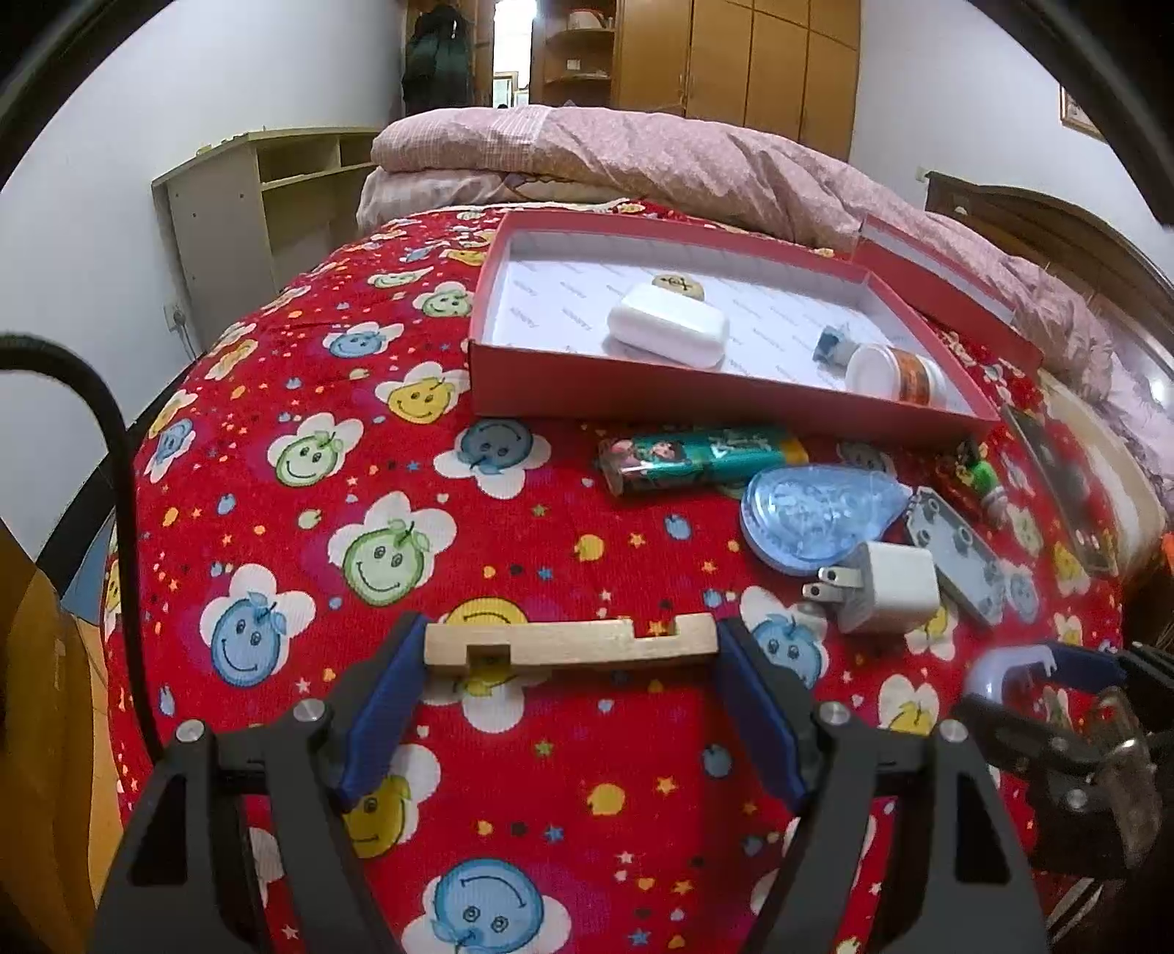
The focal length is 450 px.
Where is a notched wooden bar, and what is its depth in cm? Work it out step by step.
Pixel: (571, 644)
Endpoints: (569, 621), (571, 668)
Apparent size = sqrt((571 - 569)^2 + (668 - 621)^2) = 47 px
Physical size ≈ 1.2 cm
Depth = focal length * physical size / apparent size = 450 * 1.2 / 47 = 11.5 cm
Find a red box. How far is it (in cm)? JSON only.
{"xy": [661, 382], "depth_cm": 15.1}
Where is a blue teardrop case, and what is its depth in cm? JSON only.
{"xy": [815, 514], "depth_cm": 13.7}
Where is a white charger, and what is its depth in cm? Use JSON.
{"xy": [885, 595], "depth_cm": 10.6}
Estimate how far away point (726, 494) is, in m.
0.15
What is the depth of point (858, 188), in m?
0.57
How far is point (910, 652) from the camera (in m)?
0.12
